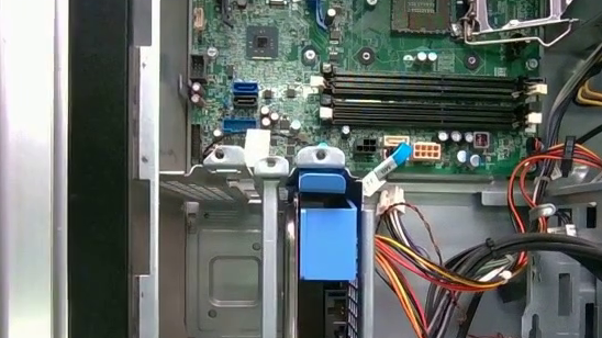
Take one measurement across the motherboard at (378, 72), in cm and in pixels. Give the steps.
Real span ≈ 24.4 cm
Edge pixels: (189, 72), (537, 72)
Apparent span = 537 − 189 = 348 px
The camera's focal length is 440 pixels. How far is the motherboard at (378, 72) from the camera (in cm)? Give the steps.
Distance = focal length × real span / apparent span = 440 × 24.4 / 348 = 30.9 cm
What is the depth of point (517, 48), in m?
0.299
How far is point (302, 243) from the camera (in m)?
0.157
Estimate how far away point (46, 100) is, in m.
0.305
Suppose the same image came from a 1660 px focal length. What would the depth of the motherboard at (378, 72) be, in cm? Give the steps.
Distance = focal length × real span / apparent span = 1660 × 24.4 / 348 = 116.4 cm
